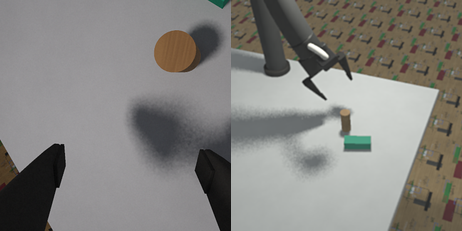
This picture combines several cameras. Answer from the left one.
Input: How distant is the cylinder from the gripper fingertips in cm?
Output: Around 7.3 centimeters, I'd say.
